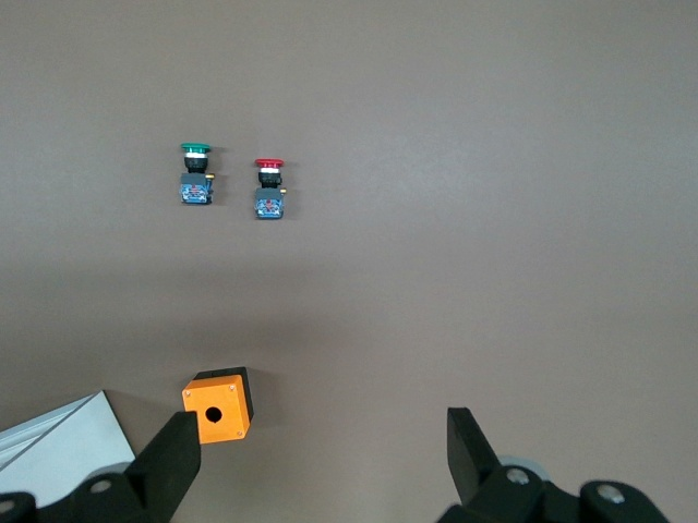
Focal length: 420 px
The distance from the fingertips to the orange box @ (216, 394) is 0.441 metres.
